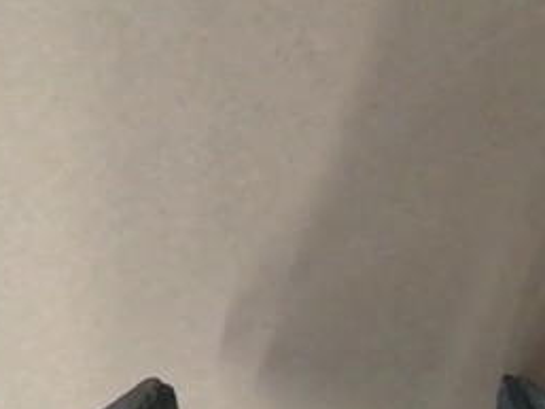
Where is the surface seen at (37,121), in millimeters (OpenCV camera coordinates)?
(-42, -14, 170)

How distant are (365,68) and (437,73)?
0.012 m

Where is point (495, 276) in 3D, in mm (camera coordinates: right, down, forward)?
(36, 12, 143)

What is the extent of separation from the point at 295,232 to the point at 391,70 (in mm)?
32

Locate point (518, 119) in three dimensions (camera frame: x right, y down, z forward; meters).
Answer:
(0.037, -0.013, 0.136)

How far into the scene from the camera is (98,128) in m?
0.166

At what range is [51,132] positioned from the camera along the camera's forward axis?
170 millimetres

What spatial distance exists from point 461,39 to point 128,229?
0.069 m

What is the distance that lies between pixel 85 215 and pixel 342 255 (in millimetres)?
49

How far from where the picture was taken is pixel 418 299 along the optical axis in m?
0.150

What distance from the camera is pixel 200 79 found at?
0.156 meters

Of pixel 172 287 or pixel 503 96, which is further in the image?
pixel 172 287

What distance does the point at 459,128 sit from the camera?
14.1 centimetres

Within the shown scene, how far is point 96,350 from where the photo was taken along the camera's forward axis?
0.587ft

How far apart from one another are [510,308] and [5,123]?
0.096 metres

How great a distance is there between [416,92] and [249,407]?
2.60 inches

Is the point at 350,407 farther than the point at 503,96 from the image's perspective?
Yes

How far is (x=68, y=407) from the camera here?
18.6 centimetres

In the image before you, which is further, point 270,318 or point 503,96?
point 270,318

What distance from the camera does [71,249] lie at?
0.175 m

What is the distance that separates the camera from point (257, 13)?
0.149 metres
